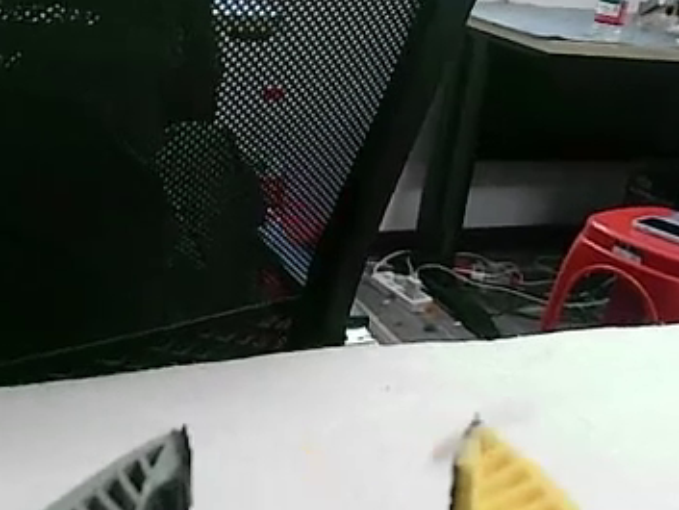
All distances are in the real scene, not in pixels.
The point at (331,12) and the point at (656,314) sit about 1.24 m from each other.
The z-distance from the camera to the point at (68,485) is 0.27 m.
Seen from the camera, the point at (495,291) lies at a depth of 2.19 m.
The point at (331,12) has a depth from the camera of 0.41 m.
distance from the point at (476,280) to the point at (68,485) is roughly 2.01 m
